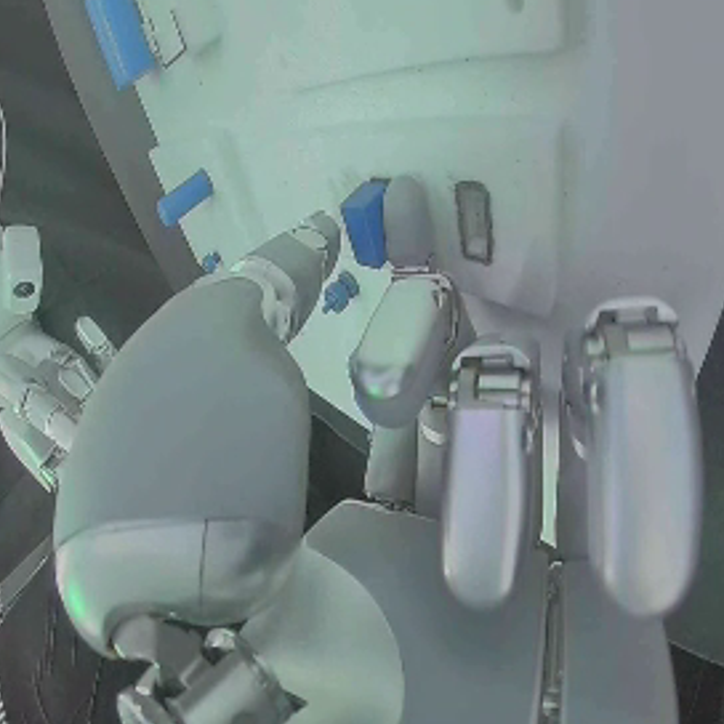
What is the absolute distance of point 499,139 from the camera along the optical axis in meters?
0.086

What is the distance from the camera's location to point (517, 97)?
8.0cm

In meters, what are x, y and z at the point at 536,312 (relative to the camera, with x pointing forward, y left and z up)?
(0.111, -0.058, 0.012)

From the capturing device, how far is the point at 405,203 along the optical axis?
0.108 meters

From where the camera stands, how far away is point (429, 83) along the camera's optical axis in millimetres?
95

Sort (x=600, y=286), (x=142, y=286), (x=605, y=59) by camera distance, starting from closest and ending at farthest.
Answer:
(x=605, y=59) < (x=600, y=286) < (x=142, y=286)

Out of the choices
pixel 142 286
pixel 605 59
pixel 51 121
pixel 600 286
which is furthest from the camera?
pixel 142 286

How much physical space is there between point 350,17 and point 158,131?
256 mm

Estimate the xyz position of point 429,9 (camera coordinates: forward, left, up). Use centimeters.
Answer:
(7.4, -1.8, 7.2)

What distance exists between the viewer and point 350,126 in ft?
0.403

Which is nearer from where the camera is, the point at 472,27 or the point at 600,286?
the point at 472,27

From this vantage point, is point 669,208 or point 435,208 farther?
point 435,208

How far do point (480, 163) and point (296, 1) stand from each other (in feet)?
0.252

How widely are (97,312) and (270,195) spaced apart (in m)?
1.007

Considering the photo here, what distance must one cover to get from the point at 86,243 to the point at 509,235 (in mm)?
1112

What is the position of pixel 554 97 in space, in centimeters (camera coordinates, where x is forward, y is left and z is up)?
(7.3, -4.9, 5.2)

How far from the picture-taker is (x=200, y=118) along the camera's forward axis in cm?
19.6

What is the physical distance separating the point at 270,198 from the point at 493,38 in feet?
0.498

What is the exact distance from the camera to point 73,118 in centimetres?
69.5

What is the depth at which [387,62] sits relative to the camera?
9.1 centimetres

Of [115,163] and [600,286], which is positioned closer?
[600,286]

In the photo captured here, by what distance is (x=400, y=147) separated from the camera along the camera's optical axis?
0.358ft

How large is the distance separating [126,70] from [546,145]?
25.3 cm
